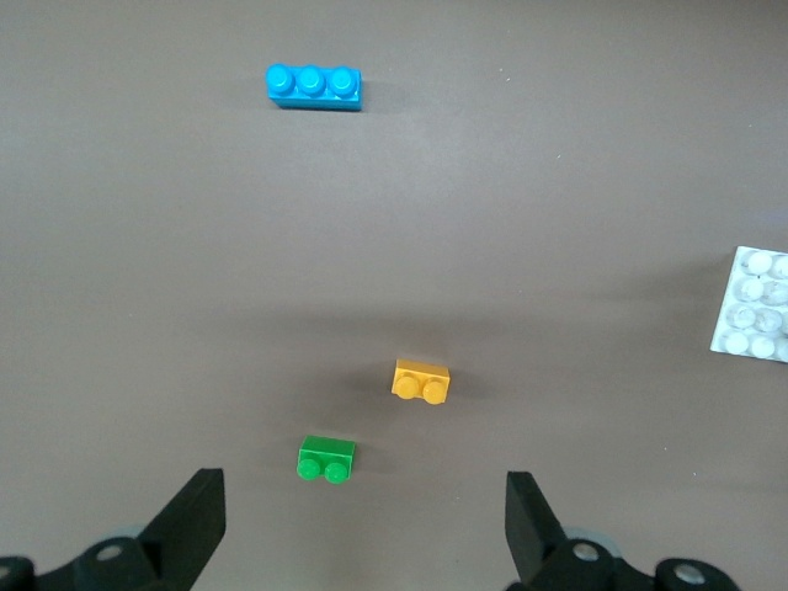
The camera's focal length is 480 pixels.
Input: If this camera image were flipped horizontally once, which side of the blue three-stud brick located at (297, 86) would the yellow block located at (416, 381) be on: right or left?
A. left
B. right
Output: A.
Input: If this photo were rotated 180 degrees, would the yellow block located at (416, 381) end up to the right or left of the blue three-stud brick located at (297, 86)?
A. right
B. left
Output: B.
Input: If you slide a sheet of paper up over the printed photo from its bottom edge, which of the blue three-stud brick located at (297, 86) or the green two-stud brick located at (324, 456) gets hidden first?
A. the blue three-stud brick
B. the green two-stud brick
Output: B.
